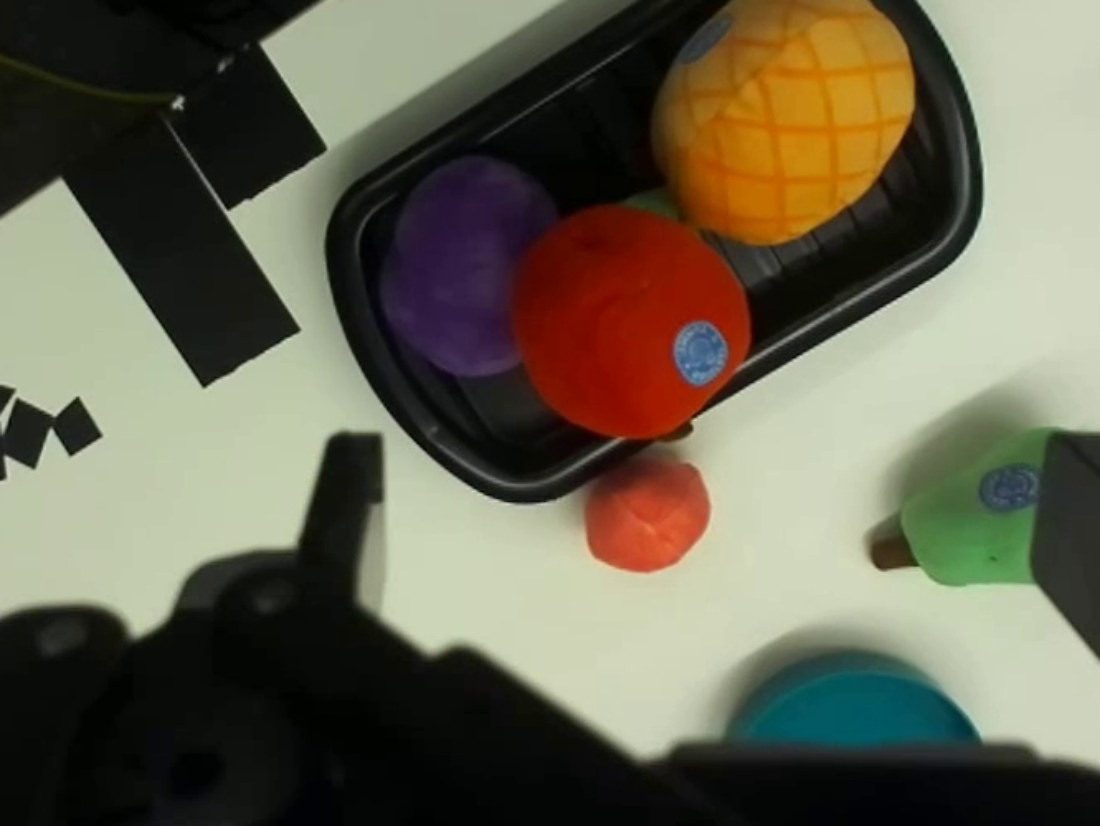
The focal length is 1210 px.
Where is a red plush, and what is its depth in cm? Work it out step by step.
Position in the image: (630, 306)
Opposite edges: (543, 237), (703, 404)
Span in the image = sqrt((703 - 543)^2 + (404 - 237)^2) = 231 px
Actual span ≈ 7.8 cm
Depth = focal length * actual span / span in the image = 1210 * 7.8 / 231 = 40.9 cm
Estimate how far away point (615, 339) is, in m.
0.40
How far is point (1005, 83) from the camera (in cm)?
49.0
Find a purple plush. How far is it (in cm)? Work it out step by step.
Position in the image: (474, 215)
Opposite edges: (437, 365), (492, 159)
Span in the image = sqrt((492 - 437)^2 + (365 - 159)^2) = 213 px
Actual span ≈ 8.1 cm
Depth = focal length * actual span / span in the image = 1210 * 8.1 / 213 = 46.0 cm
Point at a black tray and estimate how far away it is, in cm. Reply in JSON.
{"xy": [564, 121], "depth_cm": 47.8}
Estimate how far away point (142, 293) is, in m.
0.51
